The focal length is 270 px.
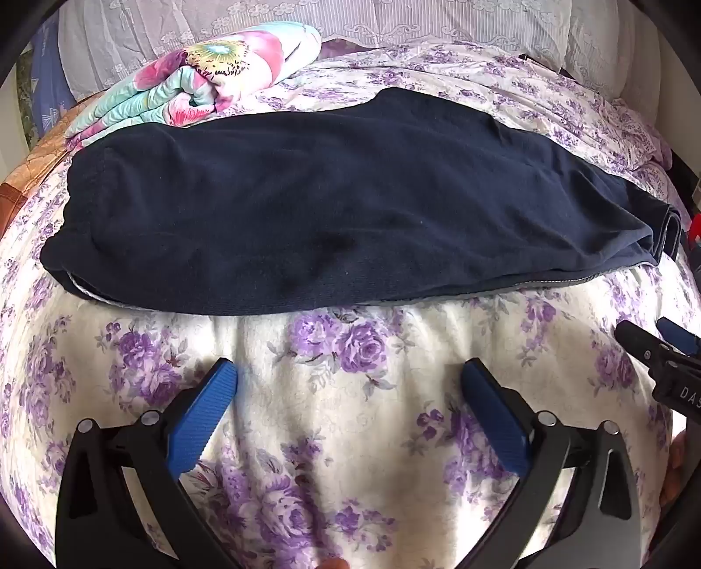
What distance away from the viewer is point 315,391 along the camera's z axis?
0.322ft

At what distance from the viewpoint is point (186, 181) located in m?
0.138

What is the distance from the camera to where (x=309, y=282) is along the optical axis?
10.0cm

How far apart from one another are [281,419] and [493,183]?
0.653ft

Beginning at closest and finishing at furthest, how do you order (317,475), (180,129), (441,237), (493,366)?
1. (317,475)
2. (493,366)
3. (441,237)
4. (180,129)

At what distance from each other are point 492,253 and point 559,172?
0.197 meters

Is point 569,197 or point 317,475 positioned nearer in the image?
point 317,475

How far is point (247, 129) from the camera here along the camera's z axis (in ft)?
0.557

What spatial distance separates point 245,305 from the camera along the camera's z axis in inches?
3.83

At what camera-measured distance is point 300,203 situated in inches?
5.76

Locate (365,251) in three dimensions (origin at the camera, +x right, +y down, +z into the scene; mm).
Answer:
(7, -14, 106)

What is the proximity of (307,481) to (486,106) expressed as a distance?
1.710 feet

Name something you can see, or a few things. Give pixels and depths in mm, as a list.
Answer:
- folded floral quilt (196, 84): 209 mm
- purple-flowered bedspread (358, 437): 89 mm

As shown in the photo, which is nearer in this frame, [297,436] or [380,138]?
[297,436]

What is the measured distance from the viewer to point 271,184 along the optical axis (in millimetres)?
153

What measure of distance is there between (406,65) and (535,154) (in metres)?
0.349

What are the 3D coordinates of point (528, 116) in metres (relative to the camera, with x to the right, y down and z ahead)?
(0.307, -0.290, 0.313)

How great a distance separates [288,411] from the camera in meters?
0.094
